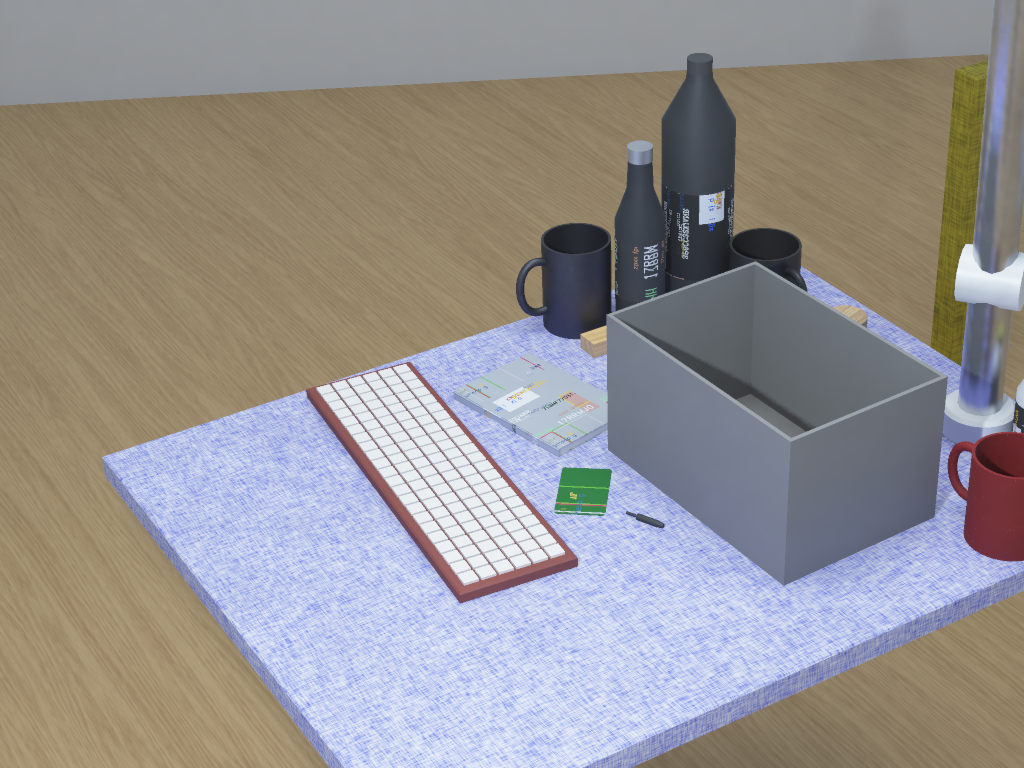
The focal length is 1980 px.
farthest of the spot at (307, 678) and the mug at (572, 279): mug at (572, 279)
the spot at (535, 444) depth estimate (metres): 2.19
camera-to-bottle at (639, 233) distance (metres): 2.32
